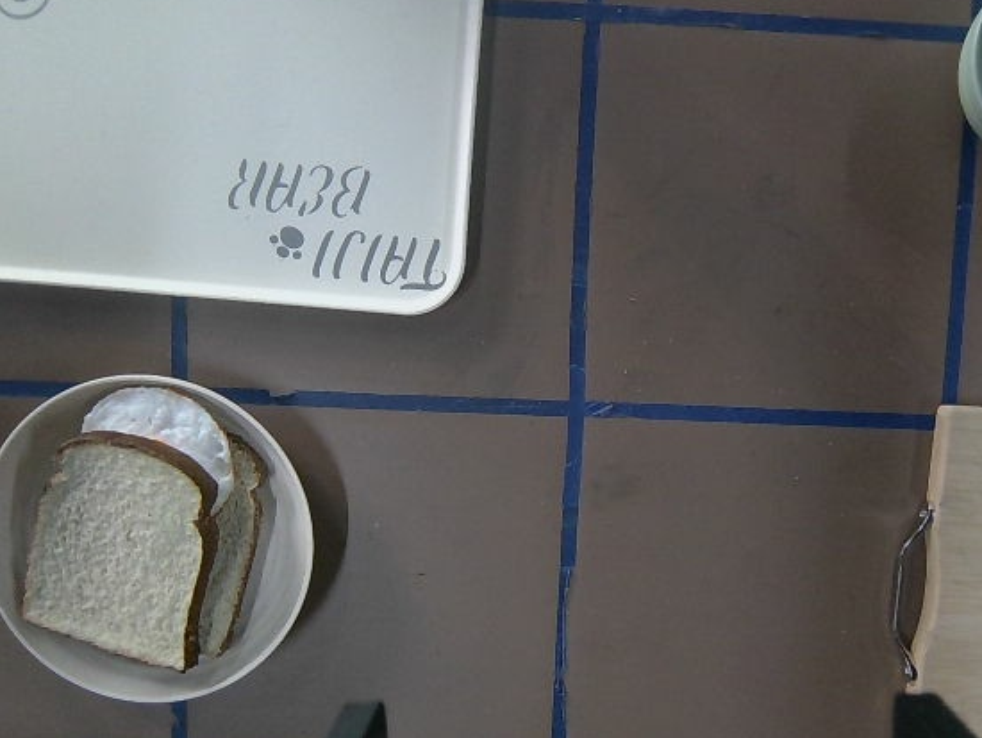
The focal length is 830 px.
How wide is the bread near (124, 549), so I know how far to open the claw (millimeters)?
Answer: It's about 109 millimeters across.
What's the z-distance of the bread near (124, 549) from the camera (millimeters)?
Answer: Looks like 478 millimeters.
